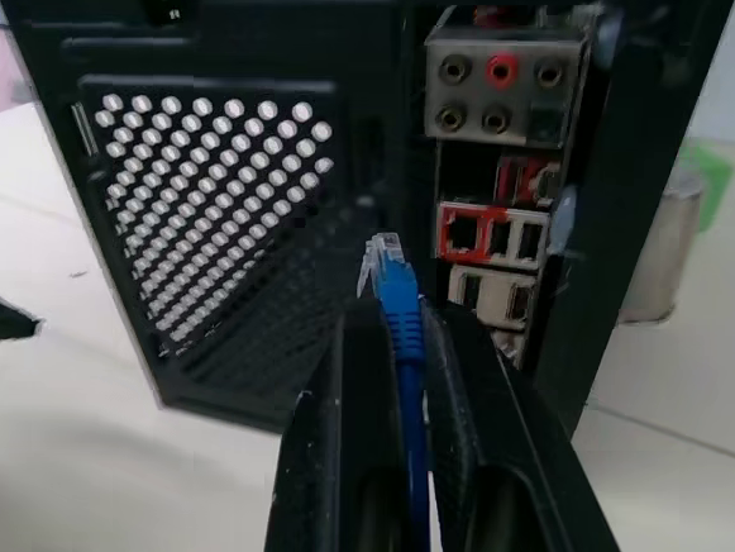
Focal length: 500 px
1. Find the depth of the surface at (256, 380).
22.1 cm
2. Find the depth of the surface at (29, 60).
15.4 cm
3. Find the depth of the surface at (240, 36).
13.3 cm
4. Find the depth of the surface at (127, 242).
19.0 cm
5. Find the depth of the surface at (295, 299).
18.7 cm
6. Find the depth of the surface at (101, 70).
15.0 cm
